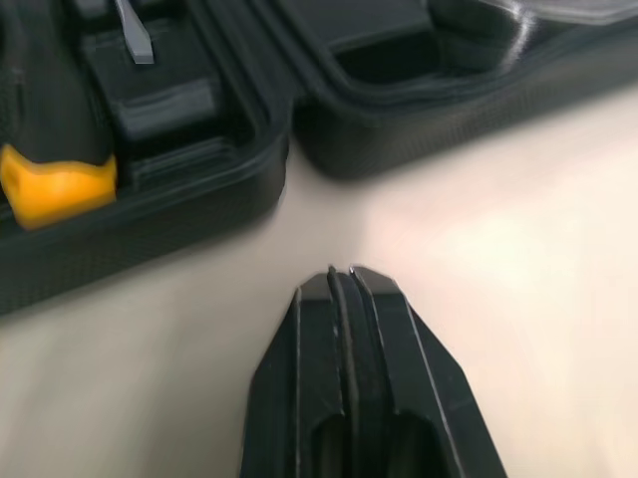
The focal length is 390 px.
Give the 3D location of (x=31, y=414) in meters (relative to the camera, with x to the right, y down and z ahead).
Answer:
(-0.064, 0.038, 0.087)

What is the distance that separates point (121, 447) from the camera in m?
0.083

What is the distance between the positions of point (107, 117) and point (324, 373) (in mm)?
89

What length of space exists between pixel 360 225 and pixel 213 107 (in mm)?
51

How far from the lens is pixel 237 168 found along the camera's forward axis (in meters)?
0.084

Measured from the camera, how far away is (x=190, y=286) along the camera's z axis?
101mm

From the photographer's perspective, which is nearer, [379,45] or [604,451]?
[604,451]

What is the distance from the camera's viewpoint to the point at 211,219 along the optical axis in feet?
0.297

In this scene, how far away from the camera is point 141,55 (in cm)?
11.0

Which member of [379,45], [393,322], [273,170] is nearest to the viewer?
[393,322]

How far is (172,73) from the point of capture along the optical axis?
0.107 metres

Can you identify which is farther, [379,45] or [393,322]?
[379,45]

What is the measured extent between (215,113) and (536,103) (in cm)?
9.2

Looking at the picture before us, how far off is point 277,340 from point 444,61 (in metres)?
0.099

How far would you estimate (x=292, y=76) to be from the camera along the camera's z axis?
0.100m

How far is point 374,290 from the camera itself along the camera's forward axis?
76 millimetres

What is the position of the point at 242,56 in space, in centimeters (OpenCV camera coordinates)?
(-2.0, -5.1, 10.4)

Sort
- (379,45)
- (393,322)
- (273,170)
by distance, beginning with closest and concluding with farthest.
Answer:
(393,322) < (273,170) < (379,45)

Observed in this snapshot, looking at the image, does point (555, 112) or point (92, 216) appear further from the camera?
point (555, 112)

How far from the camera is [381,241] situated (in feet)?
0.362

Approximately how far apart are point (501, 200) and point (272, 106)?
2.86 inches

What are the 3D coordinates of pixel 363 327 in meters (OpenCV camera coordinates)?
(0.008, 0.014, 0.068)

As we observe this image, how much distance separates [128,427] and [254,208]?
0.056 m
